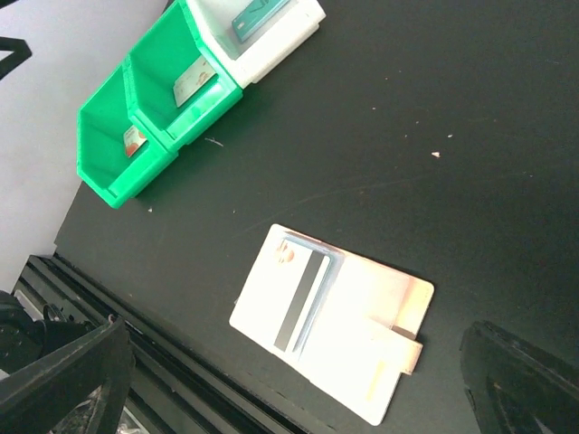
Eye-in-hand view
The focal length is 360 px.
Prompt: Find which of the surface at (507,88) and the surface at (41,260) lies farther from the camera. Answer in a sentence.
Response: Measured from the camera, the farther of the surface at (507,88) and the surface at (41,260) is the surface at (41,260).

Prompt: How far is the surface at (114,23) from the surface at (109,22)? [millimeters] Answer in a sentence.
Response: The distance from the surface at (114,23) to the surface at (109,22) is 9 mm.

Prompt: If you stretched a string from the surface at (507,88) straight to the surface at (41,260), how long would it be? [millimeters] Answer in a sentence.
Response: distance from the surface at (507,88) to the surface at (41,260) is roughly 736 mm

